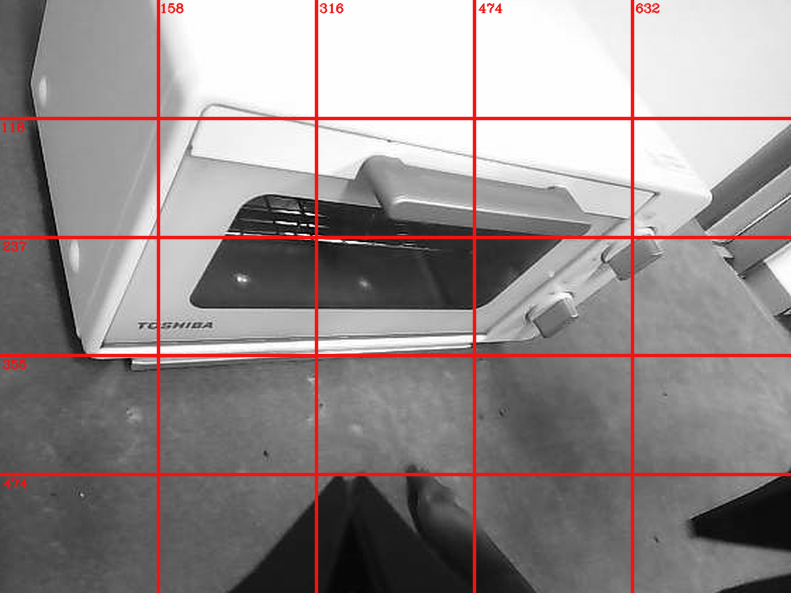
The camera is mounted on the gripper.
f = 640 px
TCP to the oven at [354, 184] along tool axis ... 186 millimeters
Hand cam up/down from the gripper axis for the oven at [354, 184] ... up
